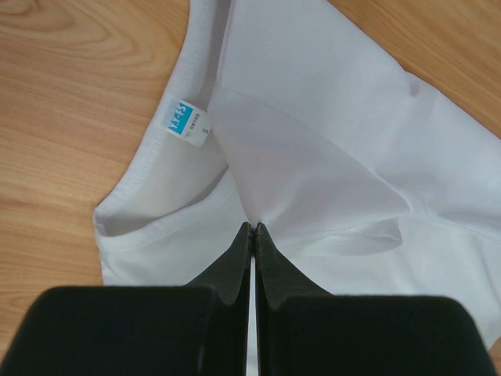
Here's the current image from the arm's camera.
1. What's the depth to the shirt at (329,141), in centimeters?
Its depth is about 24.8 cm.
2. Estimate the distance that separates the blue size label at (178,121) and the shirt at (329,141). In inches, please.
Best guess: 4.7 in.
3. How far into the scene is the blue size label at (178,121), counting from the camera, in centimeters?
Somewhere near 21.2 cm.
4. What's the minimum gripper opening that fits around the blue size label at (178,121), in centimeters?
About 3.2 cm.
